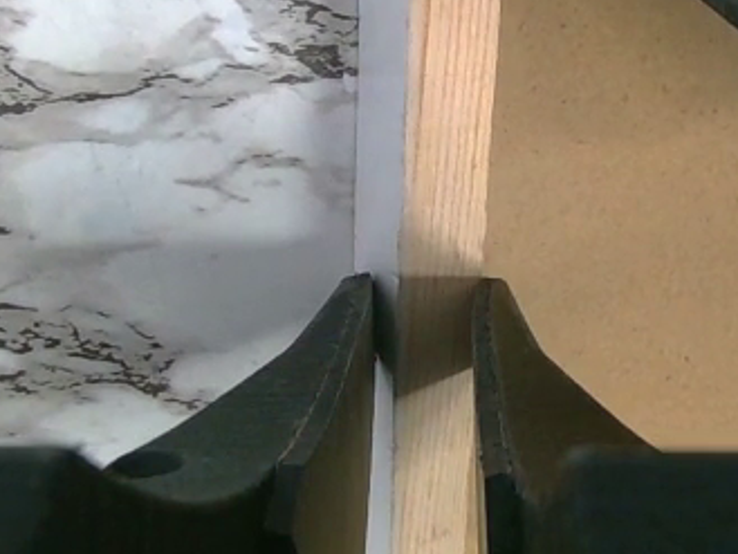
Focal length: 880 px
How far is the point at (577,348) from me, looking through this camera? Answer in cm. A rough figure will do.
17 cm
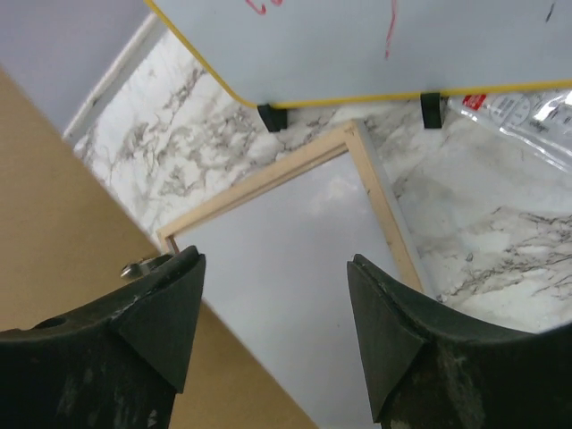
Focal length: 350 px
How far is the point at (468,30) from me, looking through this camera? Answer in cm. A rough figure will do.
20 cm
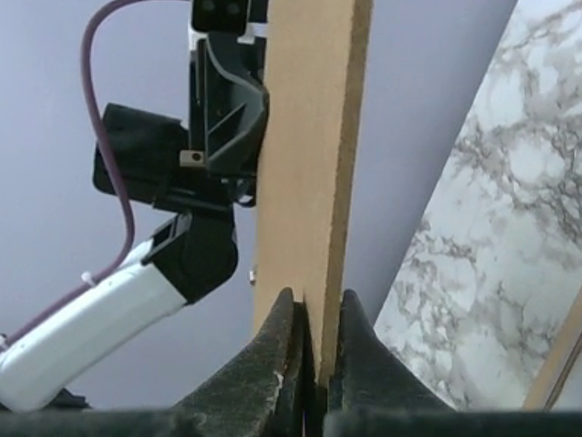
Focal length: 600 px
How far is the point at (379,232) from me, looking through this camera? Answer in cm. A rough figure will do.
88 cm
